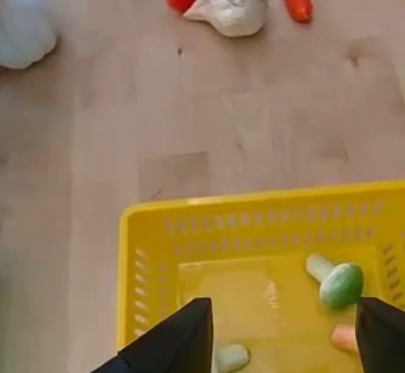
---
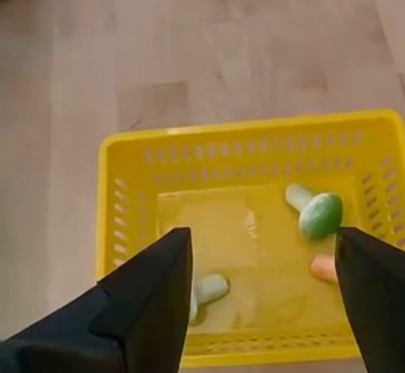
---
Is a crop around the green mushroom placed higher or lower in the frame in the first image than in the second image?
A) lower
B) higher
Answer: A
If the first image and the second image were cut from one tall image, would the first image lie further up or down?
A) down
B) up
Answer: B
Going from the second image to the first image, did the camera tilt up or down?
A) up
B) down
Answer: A
